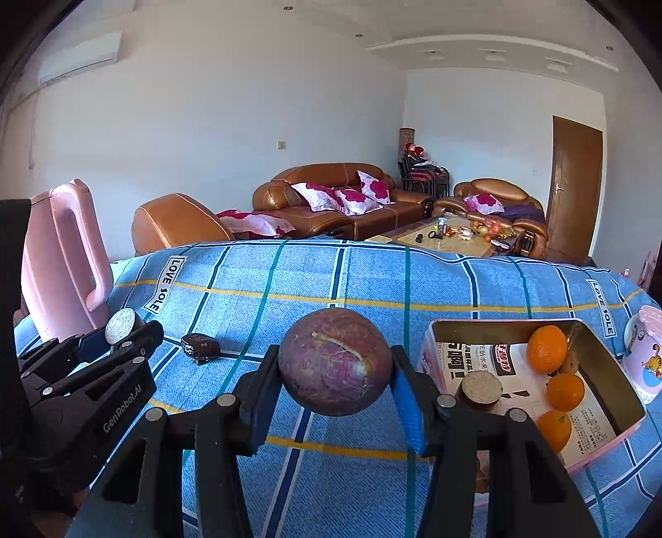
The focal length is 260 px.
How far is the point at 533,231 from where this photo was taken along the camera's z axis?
2.230 metres

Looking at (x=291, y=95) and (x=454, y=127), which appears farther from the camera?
(x=454, y=127)

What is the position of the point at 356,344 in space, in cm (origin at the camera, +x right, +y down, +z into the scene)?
(0.8, 2.1, 9.0)

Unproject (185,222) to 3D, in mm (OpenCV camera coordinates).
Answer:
(-628, -267, 923)

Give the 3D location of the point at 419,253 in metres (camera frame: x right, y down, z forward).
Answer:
(0.104, -0.039, 0.296)

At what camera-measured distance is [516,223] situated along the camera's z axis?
2.355 meters

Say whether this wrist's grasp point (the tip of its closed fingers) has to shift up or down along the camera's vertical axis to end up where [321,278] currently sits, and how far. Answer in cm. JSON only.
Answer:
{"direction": "up", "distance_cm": 4.4}

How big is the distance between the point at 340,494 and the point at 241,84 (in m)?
2.791

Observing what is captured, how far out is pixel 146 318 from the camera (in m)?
0.261

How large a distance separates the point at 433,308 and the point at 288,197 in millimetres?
2182

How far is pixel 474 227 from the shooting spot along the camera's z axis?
1.654m

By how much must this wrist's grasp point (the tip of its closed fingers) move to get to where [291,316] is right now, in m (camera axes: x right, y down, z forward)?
(-0.045, -0.003, 0.137)

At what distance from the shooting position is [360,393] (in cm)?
8.6

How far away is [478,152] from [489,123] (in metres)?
0.553

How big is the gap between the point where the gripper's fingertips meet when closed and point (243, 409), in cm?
6.7

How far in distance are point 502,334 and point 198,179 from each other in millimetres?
2382

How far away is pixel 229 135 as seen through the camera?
192.5 cm

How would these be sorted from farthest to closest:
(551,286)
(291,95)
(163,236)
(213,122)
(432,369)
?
(291,95)
(213,122)
(163,236)
(551,286)
(432,369)

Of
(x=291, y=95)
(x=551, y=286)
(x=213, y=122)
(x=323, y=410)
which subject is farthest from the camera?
(x=291, y=95)

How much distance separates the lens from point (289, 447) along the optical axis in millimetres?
147

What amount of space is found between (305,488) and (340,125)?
11.349 feet

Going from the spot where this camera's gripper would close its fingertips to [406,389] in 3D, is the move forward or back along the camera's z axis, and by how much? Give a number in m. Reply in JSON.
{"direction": "back", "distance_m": 0.047}

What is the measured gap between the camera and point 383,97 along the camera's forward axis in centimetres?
315.5

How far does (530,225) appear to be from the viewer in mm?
2245

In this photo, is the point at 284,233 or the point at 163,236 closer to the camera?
the point at 163,236

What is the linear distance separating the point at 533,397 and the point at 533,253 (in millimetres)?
3029

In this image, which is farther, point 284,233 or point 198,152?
point 198,152
